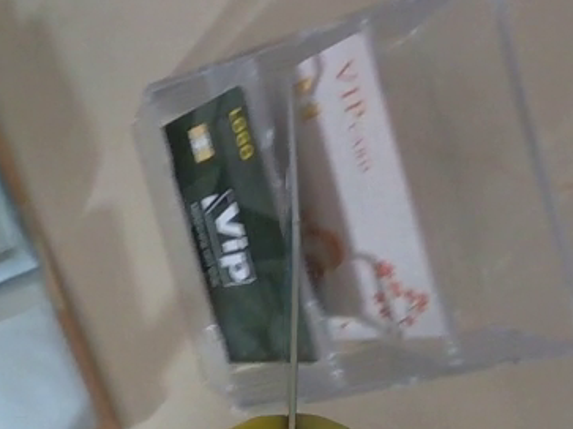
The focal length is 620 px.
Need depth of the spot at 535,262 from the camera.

About 221 mm

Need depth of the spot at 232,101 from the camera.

About 186 mm

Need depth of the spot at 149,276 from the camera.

About 230 mm

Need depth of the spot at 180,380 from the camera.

About 230 mm

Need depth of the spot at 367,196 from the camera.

About 177 mm

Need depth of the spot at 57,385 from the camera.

About 223 mm

